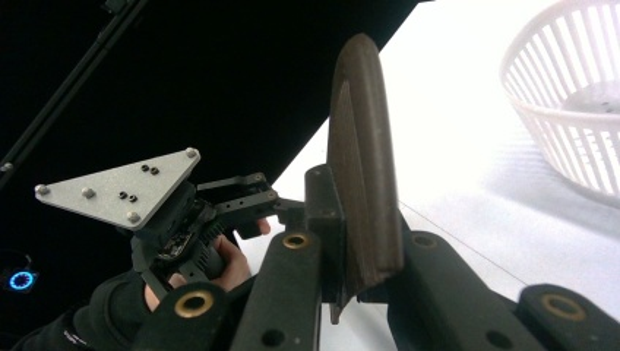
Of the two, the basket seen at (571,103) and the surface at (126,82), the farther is the surface at (126,82).
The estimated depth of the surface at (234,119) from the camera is 1074mm.
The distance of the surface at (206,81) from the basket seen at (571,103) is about 946mm.
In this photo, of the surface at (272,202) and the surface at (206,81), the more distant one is the surface at (206,81).
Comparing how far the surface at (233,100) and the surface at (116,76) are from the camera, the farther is the surface at (233,100).
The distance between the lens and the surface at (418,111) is 390mm.
